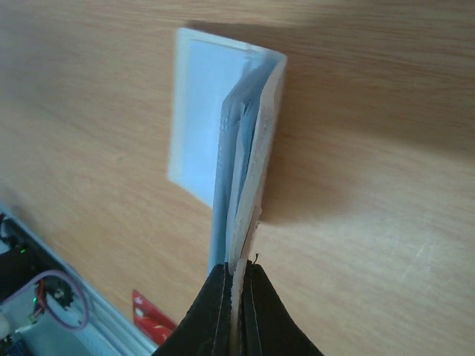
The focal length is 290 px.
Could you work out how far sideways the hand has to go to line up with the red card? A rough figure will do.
Left by 9 cm.
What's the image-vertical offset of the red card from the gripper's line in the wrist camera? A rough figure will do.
Down by 20 cm.
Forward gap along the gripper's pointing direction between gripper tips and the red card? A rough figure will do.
13 cm.
